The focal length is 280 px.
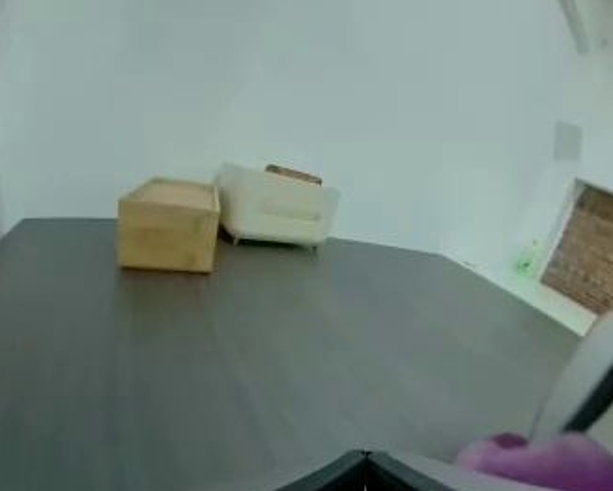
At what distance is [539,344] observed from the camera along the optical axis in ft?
1.319

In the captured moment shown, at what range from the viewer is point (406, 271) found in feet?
2.026

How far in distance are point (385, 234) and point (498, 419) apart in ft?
2.170

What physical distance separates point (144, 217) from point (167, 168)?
0.790ft

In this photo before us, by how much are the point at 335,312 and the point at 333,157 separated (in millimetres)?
441

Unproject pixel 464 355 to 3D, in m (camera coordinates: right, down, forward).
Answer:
(0.202, 0.136, 0.305)

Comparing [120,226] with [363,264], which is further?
[363,264]

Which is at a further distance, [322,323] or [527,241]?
[527,241]

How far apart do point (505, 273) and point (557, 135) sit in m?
0.852

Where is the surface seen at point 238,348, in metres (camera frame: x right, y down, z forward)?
(-0.062, 0.087, 0.236)

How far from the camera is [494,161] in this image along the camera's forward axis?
95.0 centimetres

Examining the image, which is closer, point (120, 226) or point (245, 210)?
point (120, 226)

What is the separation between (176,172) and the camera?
1.735 feet

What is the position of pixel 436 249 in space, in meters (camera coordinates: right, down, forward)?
(0.464, -0.001, 0.957)

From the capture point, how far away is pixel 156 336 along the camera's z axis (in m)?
0.226

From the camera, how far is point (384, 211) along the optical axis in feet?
2.611

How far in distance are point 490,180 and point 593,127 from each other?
908mm

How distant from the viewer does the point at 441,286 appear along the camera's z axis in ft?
1.917

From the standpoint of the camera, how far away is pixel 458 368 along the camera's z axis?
273mm

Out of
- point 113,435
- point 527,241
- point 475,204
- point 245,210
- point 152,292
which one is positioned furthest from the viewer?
point 527,241

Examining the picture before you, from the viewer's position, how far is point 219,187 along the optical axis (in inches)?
20.46

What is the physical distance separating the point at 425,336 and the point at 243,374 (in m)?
0.244

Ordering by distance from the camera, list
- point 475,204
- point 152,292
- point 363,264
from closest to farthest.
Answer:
point 152,292 → point 363,264 → point 475,204
